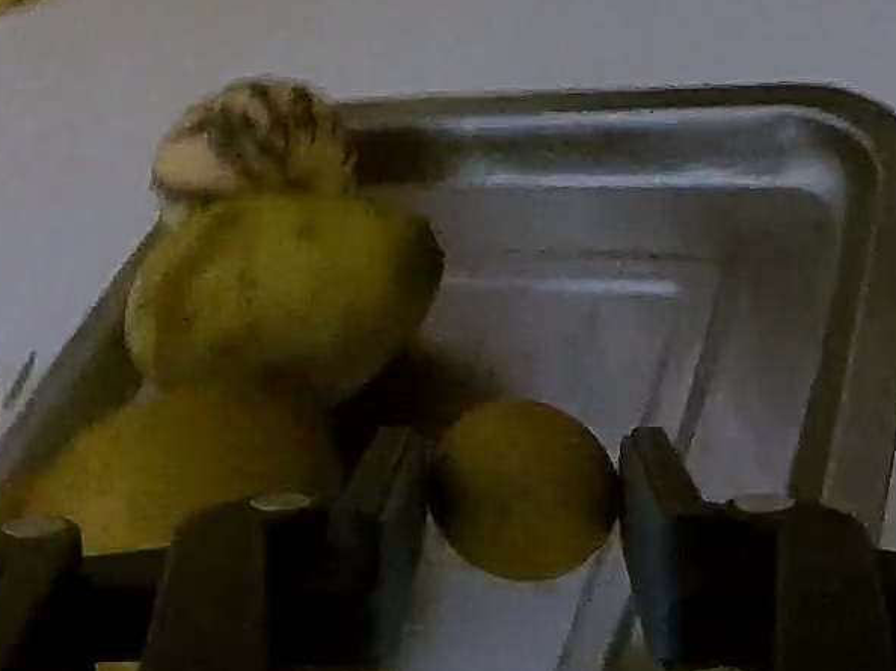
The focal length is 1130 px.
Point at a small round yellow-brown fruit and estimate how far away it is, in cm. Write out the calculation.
Position in the image: (524, 489)
Edges: (524, 400), (524, 581)
Size in pixels = 581 - 400 = 181 px
Physical size ~ 2.4 cm
Depth = focal length * physical size / size in pixels = 1130 * 2.4 / 181 = 15.0 cm
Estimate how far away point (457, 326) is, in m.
0.257
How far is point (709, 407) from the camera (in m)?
0.219
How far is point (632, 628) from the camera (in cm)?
18.9
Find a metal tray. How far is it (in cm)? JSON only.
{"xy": [871, 187], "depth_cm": 22.8}
